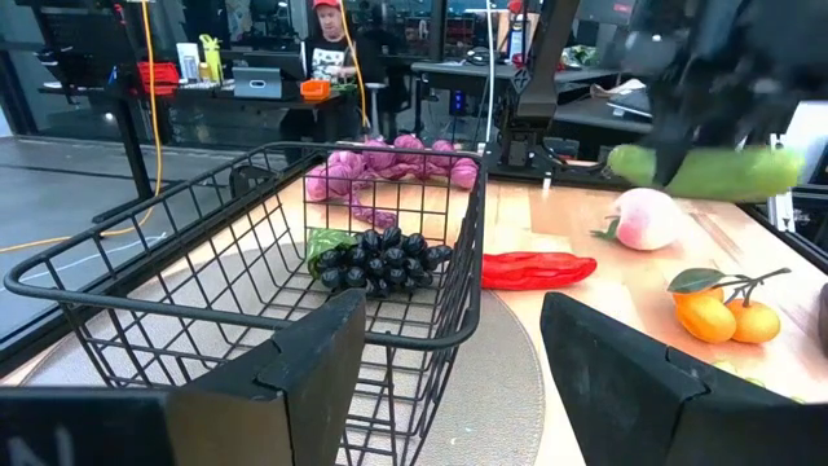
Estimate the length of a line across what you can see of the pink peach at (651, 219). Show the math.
Physical size ≈ 7.0 cm
Edges: (619, 219), (679, 219)
Size in pixels = 679 − 619 = 60 px
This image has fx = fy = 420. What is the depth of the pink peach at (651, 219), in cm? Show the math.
Depth = focal length × physical size ÷ size in pixels = 420 × 7.0 ÷ 60 = 49.0 cm
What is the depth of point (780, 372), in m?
0.34
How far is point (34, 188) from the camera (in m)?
2.73
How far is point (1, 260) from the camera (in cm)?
185.2
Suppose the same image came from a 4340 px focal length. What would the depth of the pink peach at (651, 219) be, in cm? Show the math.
Depth = focal length × physical size ÷ size in pixels = 4340 × 7.0 ÷ 60 = 506.3 cm
